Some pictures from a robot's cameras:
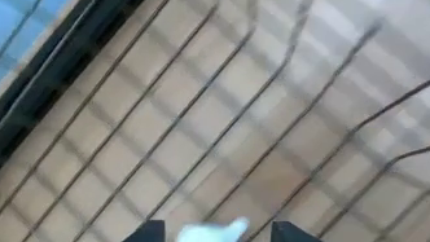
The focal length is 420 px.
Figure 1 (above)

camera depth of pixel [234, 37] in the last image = 244 mm
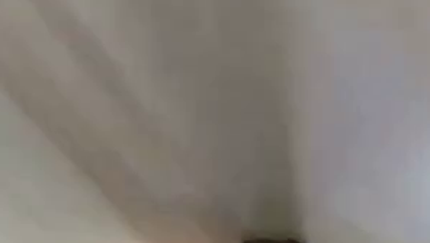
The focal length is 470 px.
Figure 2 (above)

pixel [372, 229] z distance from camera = 88 mm
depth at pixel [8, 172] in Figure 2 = 101 mm
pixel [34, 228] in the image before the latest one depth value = 255 mm
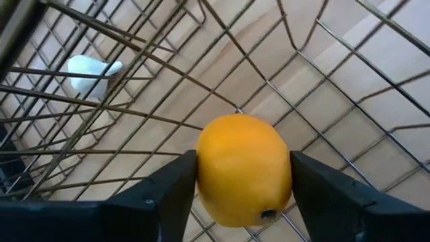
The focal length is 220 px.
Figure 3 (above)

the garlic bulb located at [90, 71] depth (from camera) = 185 mm
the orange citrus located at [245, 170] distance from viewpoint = 90 mm
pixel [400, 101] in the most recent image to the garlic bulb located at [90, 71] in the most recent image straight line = 231 mm
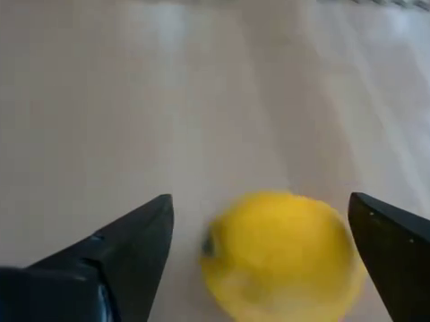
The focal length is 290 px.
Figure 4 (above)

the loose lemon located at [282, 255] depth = 89 mm
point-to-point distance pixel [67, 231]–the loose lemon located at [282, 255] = 91 mm
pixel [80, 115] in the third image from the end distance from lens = 89 mm
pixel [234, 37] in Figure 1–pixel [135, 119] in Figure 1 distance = 75 mm
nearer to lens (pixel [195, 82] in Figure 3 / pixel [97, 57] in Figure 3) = pixel [195, 82] in Figure 3
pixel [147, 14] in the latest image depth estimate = 188 mm
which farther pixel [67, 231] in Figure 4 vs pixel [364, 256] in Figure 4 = pixel [67, 231] in Figure 4
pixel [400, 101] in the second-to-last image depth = 135 mm
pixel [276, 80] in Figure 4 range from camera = 186 mm
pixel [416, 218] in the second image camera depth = 84 mm
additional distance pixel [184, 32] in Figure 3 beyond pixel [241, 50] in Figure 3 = 25 mm
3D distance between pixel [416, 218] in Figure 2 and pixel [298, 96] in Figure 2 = 33 mm
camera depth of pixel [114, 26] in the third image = 197 mm
